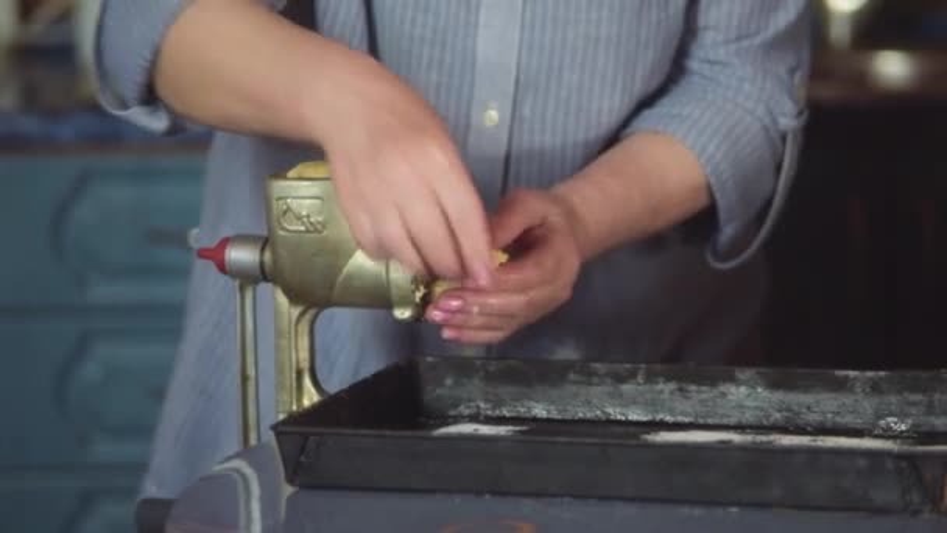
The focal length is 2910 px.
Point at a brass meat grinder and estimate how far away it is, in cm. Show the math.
Position in the image: (304, 285)
Edge pixels: (251, 444), (326, 164)
Apparent size = √((326 - 251)² + (444 - 164)²) = 290 px
True size ≈ 20.0 cm
Depth = focal length · true size / apparent size = 2910 · 20.0 / 290 = 200.7 cm
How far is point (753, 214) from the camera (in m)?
2.429
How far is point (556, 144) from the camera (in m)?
2.368
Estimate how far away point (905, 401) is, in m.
1.973
